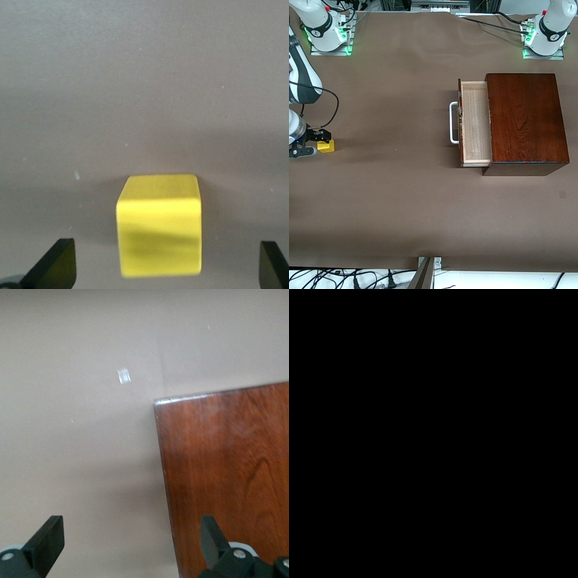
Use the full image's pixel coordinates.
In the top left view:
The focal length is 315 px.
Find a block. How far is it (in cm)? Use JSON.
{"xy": [158, 224], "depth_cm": 18.2}
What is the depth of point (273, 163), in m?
0.226
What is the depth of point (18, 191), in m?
0.229
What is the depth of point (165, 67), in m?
0.212
